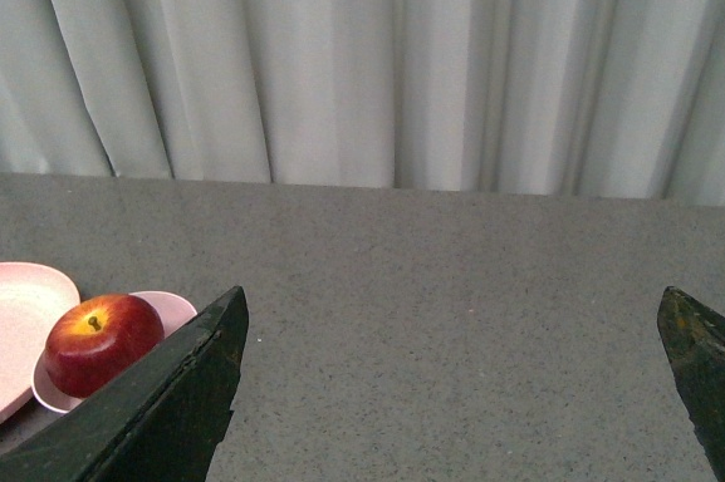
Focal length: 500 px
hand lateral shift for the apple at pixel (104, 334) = left: 0.223 meters
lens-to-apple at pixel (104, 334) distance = 0.357 meters
